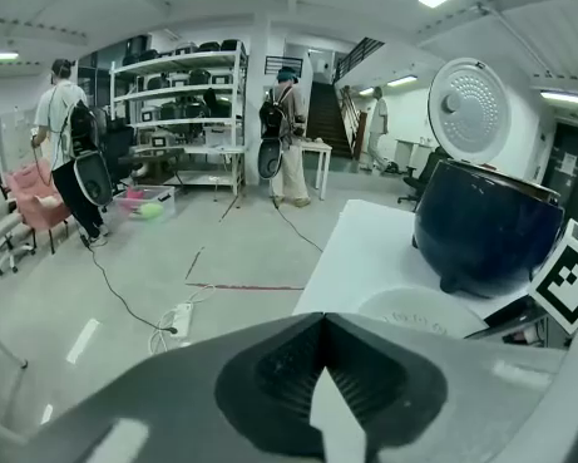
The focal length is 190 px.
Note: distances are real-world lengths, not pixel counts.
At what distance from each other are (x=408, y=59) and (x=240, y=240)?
476.3 cm

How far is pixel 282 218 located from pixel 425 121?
4.016 meters

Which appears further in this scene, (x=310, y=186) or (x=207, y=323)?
(x=310, y=186)

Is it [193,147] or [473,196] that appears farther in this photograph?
[193,147]

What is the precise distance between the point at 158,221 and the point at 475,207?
7.888ft

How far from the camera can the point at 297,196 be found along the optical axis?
2441 millimetres

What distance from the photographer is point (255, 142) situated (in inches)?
107.70

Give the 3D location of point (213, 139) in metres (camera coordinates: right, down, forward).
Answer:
(-1.037, -1.203, 2.342)

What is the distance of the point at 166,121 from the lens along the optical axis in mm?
2177

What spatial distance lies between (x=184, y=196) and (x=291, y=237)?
67.33 inches

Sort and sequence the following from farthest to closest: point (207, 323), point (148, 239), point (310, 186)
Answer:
point (310, 186) > point (148, 239) > point (207, 323)

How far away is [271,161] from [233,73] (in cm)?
122.7

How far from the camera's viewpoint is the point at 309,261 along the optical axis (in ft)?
4.936

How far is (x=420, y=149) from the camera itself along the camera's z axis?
10.632 ft

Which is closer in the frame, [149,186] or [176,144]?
[149,186]

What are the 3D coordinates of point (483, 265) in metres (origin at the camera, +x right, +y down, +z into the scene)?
(0.299, 0.060, 0.202)

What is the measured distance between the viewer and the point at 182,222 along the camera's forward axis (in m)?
1.921

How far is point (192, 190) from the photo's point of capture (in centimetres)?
270.2

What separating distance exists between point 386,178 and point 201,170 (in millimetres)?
3441

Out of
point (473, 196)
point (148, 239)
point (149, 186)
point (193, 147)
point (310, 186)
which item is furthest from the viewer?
point (310, 186)

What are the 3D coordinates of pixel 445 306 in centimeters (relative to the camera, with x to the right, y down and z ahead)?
(21.7, 11.3, 20.4)

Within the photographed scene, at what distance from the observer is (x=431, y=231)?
274 millimetres

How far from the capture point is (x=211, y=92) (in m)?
1.948
